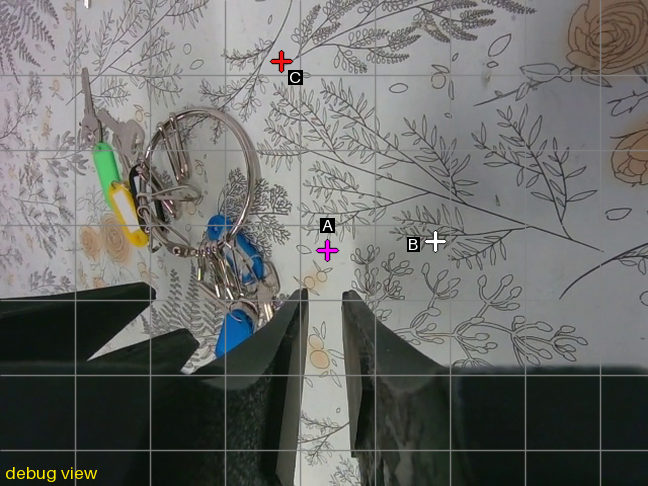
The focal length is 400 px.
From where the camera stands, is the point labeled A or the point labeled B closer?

point labeled B

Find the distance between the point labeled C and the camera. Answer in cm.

19.0

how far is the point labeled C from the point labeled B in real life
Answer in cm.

11.2

